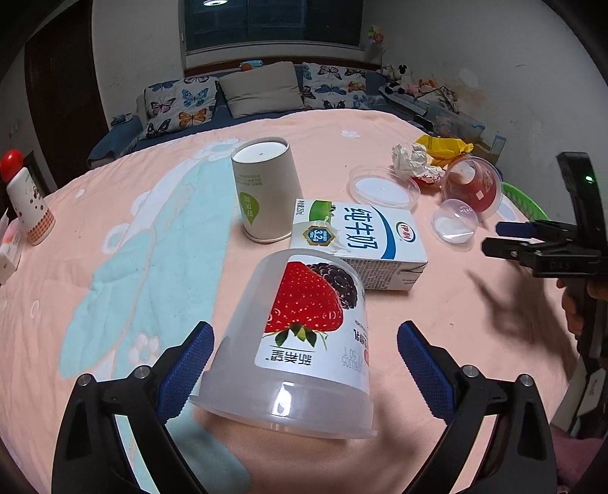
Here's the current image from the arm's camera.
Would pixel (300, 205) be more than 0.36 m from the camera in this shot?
no

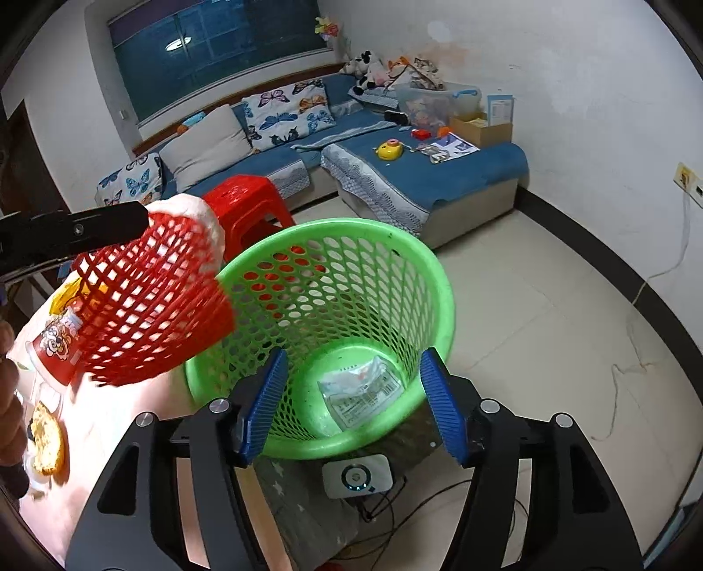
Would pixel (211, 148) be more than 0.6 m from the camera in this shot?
yes

